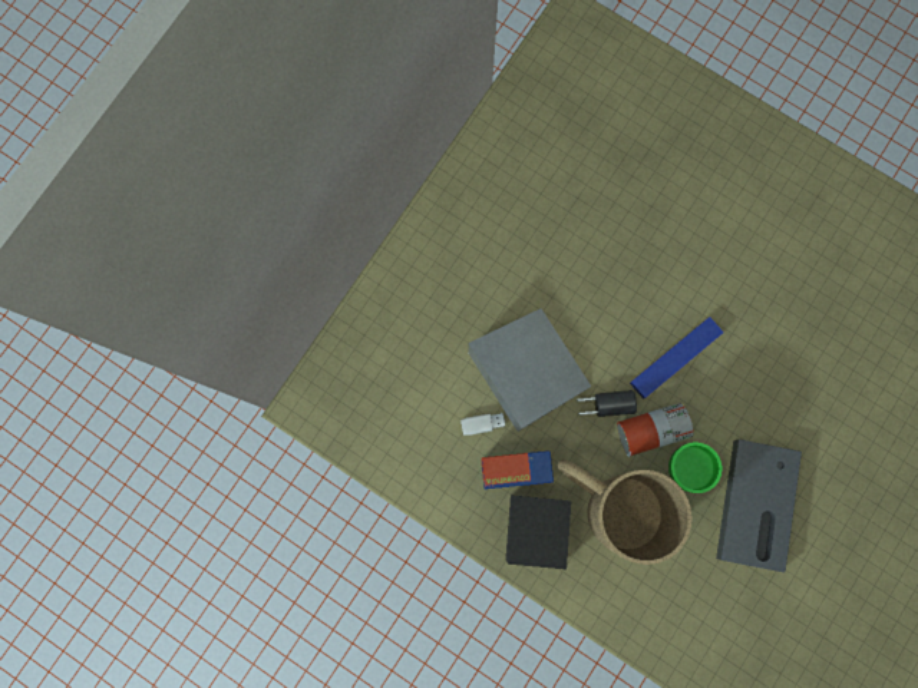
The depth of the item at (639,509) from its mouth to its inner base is 0.09 meters.
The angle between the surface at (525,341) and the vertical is 55 deg.
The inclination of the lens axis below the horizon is 81 deg.
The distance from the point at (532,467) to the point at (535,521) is 0.05 meters.
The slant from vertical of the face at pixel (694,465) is 90 deg.
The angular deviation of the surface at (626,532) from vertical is 90 deg.
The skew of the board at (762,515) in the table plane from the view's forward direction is 13 deg.
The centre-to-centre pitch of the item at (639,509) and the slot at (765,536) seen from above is 0.12 meters.
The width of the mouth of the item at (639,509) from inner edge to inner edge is 0.07 meters.
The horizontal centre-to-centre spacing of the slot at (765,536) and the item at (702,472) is 0.09 meters.
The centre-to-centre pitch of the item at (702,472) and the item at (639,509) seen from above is 0.08 meters.
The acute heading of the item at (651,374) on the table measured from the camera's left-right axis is 39 deg.
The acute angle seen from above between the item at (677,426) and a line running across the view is 17 deg.
